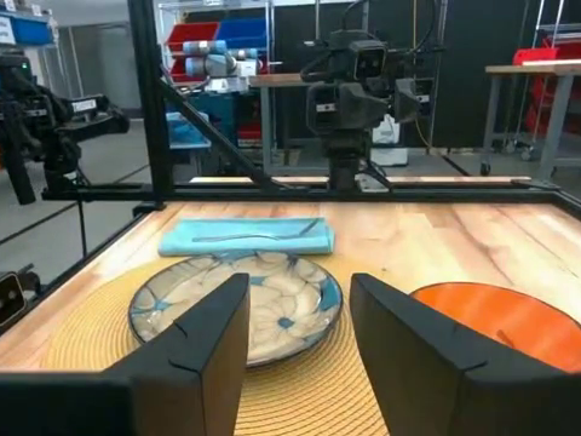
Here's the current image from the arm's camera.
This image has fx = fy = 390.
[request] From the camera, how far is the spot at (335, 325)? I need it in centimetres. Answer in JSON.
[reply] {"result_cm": 39.1}
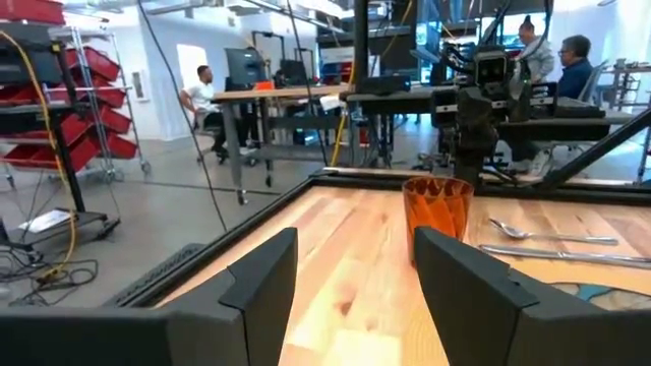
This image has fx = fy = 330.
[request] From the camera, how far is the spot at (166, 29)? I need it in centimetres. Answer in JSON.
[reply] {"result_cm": 528.3}
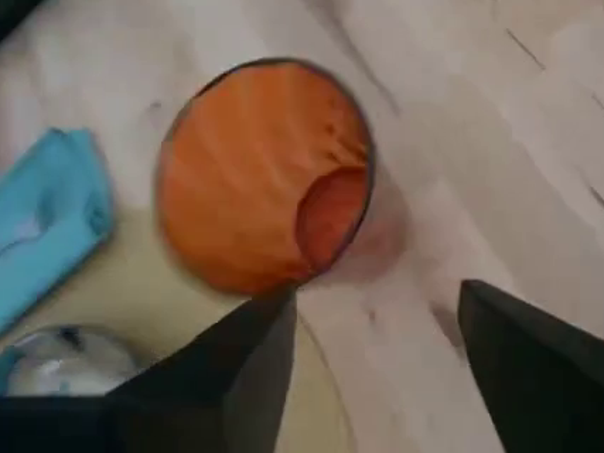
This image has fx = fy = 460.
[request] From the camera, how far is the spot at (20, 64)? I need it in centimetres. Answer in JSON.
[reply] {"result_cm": 42.2}
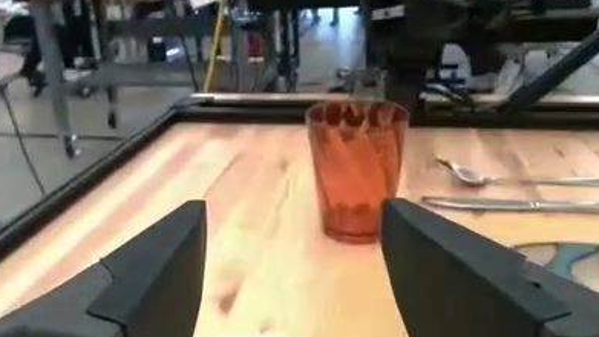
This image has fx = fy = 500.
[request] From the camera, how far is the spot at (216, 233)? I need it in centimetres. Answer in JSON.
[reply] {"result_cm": 47.8}
